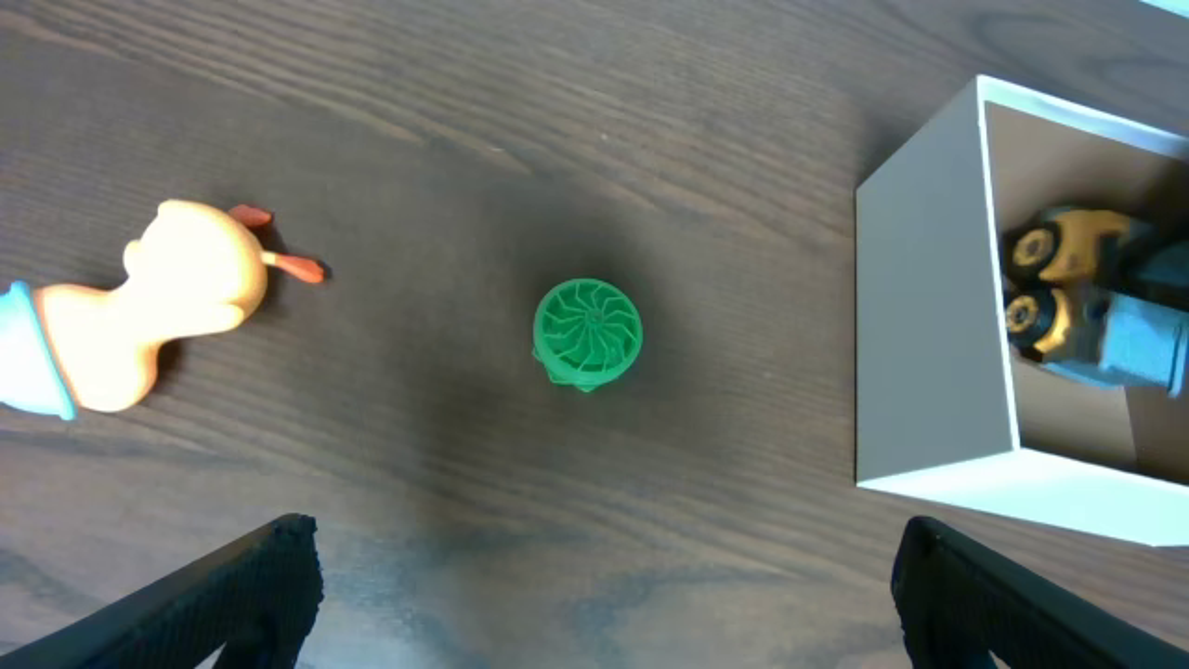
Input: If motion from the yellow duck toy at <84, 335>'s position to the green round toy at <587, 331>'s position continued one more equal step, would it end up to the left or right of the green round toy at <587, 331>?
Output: right
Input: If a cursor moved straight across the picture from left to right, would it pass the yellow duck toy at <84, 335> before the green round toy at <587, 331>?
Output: yes
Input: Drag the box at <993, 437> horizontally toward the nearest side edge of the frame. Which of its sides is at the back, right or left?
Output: left
